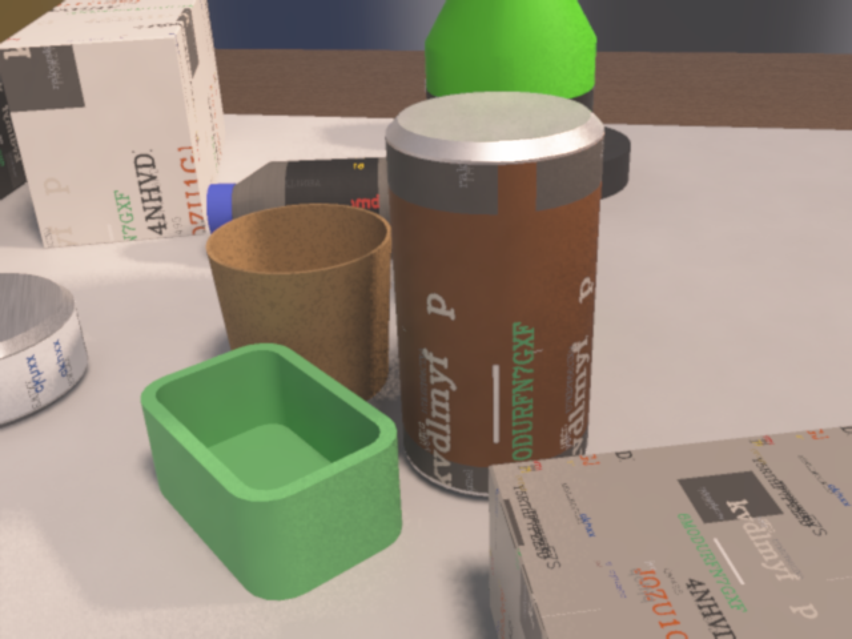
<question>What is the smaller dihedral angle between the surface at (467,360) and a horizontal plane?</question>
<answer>roughly 90°</answer>
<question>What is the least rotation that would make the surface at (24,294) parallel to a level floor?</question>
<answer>roughly 0°</answer>
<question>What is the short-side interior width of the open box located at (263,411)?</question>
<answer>roughly 1.8 inches</answer>
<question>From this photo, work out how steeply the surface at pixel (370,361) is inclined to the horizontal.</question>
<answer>roughly 85°</answer>
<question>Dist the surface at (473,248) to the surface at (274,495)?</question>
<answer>roughly 3.5 inches</answer>
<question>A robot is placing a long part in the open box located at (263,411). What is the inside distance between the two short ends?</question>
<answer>roughly 3.0 inches</answer>
